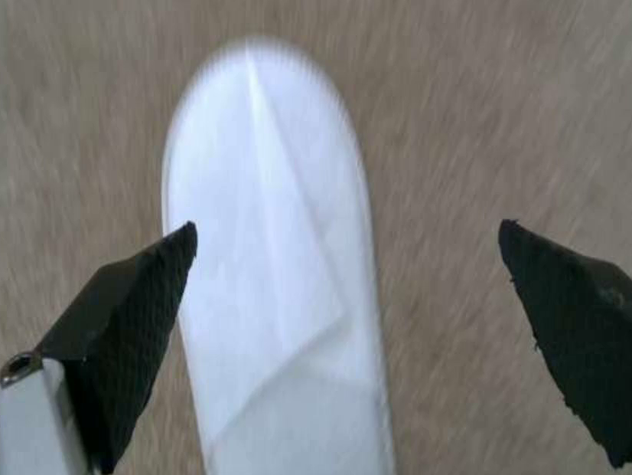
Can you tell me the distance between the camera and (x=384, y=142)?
0.23 meters

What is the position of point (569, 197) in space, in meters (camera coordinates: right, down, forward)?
(0.150, -0.018, 0.217)

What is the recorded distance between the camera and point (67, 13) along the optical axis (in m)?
0.25

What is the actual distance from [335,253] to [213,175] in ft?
0.25

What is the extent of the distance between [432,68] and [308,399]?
0.17 meters

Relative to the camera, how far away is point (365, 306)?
0.20 metres

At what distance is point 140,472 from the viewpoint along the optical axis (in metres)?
0.19

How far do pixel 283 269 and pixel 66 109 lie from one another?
0.523ft

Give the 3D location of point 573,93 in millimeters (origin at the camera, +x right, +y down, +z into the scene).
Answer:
(161, -68, 229)

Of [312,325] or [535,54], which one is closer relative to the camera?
[312,325]

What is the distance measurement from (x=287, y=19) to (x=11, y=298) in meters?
0.20

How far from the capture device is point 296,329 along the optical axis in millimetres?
195

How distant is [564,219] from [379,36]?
0.456ft

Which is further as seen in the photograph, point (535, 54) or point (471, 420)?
point (535, 54)

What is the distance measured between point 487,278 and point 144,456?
19.9 cm

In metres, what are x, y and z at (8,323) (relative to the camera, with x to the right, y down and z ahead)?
(-0.172, 0.036, 0.209)

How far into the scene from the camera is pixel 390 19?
241 mm

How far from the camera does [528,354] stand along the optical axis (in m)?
0.20

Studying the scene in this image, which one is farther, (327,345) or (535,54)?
(535,54)

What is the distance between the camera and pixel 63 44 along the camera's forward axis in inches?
9.50

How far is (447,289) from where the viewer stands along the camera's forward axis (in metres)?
0.21
